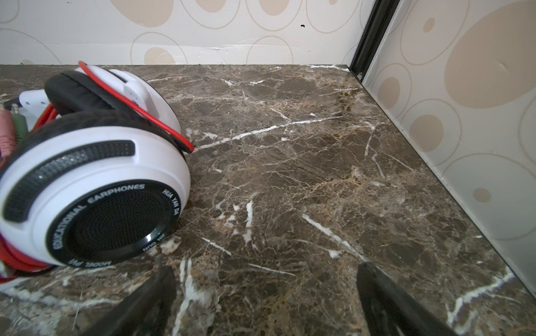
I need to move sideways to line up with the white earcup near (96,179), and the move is 3 in left.
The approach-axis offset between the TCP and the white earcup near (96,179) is 1 in.
